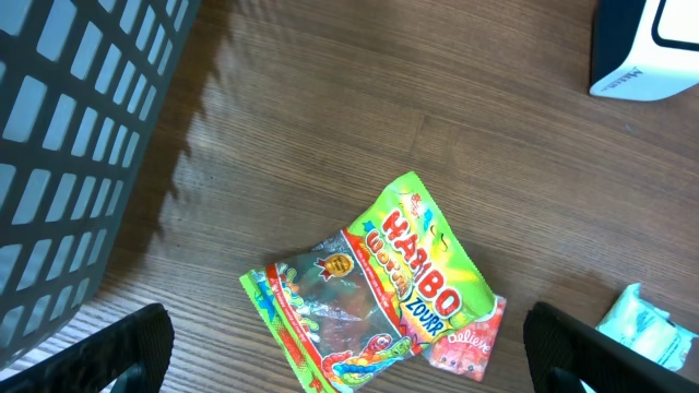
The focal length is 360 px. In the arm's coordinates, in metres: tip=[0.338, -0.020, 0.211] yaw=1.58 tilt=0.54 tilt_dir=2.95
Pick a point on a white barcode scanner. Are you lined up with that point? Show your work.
White barcode scanner: pixel (644, 70)
Going straight down, the gripper lands at: (320, 255)
Offset right in the image: about 0.280 m
Offset up in the image: about 0.162 m
Image right, in the arm's axes = (cos(yaw), sin(yaw)) = (cos(1.58), sin(1.58)) = (-0.009, 1.000)
Image up, in the arm's axes = (-sin(yaw), cos(yaw)) = (-1.000, -0.009)
Move = offset right * image right + offset up * image up = 0.280 * (-0.009, 1.000) + 0.162 * (-1.000, -0.009) = (-0.165, 0.279) m
Goal = tip + move = (0.338, -0.020) + (-0.165, 0.279) = (0.173, 0.259) m
Length of the move = sqrt((-0.165)^2 + 0.279^2) = 0.324 m
Lined up (within 0.02 m)? 0.324 >= 0.02, so no
